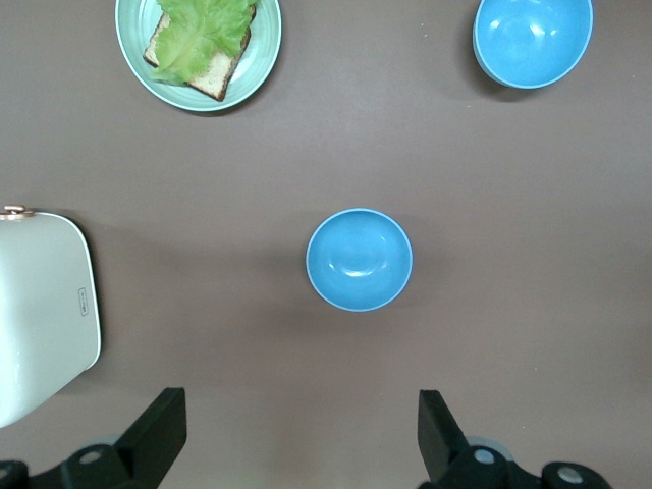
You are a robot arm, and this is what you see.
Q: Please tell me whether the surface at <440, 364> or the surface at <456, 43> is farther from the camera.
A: the surface at <440, 364>
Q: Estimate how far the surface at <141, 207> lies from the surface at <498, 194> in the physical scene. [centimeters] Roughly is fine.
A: 49 centimeters
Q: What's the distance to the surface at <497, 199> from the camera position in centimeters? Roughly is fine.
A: 54 centimeters
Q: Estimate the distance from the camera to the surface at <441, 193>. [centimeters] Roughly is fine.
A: 54 centimeters
